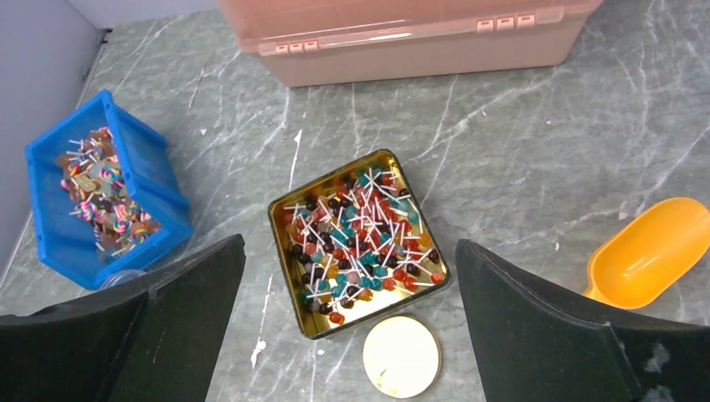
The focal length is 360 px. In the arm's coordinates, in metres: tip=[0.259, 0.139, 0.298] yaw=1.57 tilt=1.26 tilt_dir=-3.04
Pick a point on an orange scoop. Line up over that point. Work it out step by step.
Orange scoop: at (659, 246)
Where the gripper would land: (435, 306)
Offset right in the picture: about 0.212 m
Offset up in the picture: about 0.044 m
Picture right, in the arm's axes = (cos(yaw), sin(yaw)) = (cos(1.57), sin(1.57)) = (0.001, 1.000)
Picture up, in the arm's axes = (-sin(yaw), cos(yaw)) = (-1.000, 0.001)
Move = offset right * picture right + offset up * picture up = 0.212 * (0.001, 1.000) + 0.044 * (-1.000, 0.001) = (-0.044, 0.212) m
New position = tip + move = (0.259, 0.139) + (-0.044, 0.212) = (0.215, 0.351) m
Length of the move = sqrt((-0.044)^2 + 0.212^2) = 0.217 m
Lined up before moving (within 0.02 m)? 0.217 >= 0.02, so no
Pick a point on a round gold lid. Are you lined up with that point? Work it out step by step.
Round gold lid: at (400, 351)
Where the gripper would land: (435, 306)
Offset right in the picture: about -0.039 m
Offset up in the picture: about -0.047 m
Picture right, in the arm's axes = (cos(yaw), sin(yaw)) = (cos(1.57), sin(1.57)) = (0.001, 1.000)
Picture up, in the arm's axes = (-sin(yaw), cos(yaw)) = (-1.000, 0.001)
Move = offset right * picture right + offset up * picture up = -0.039 * (0.001, 1.000) + (-0.047) * (-1.000, 0.001) = (0.047, -0.039) m
New position = tip + move = (0.259, 0.139) + (0.047, -0.039) = (0.306, 0.100) m
Length of the move = sqrt(0.047^2 + (-0.039)^2) = 0.061 m
Lined up (within 0.02 m)? 0.061 >= 0.02, so no
